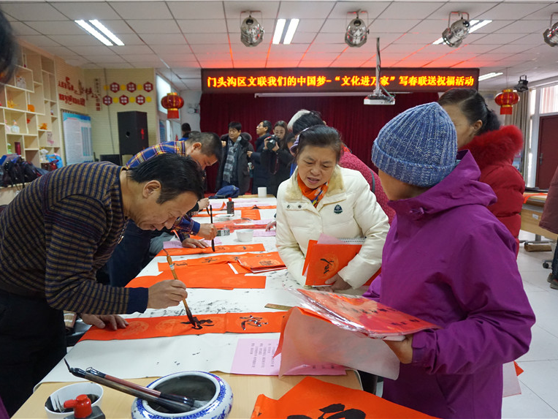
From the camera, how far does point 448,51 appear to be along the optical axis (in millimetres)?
6247

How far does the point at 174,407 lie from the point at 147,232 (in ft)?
5.18

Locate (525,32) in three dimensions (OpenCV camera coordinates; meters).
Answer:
(3.45, -2.48, 5.30)

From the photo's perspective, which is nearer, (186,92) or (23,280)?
(23,280)

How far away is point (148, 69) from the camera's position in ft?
23.1

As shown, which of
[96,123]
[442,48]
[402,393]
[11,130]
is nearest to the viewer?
[402,393]

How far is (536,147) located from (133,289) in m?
11.2

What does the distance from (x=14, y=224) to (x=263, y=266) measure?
3.29 feet

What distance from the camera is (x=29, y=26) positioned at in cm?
459

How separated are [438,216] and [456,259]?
11cm

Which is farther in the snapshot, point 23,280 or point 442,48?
point 442,48

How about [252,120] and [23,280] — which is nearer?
[23,280]

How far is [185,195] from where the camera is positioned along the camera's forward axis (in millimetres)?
1125

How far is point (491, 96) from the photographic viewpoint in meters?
10.2

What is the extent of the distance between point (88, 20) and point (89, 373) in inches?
194

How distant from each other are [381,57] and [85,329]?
6.32 m

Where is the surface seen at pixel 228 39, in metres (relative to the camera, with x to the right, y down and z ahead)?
(-0.73, -2.44, 5.31)

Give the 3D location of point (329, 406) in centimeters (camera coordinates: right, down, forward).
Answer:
(11, 42, 80)

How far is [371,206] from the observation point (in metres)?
1.52

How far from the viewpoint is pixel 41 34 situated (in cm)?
490

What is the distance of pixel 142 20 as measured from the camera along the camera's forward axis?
450cm

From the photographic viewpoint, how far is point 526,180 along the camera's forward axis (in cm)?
988

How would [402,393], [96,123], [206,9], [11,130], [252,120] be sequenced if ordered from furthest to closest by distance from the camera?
[252,120] → [96,123] → [11,130] → [206,9] → [402,393]
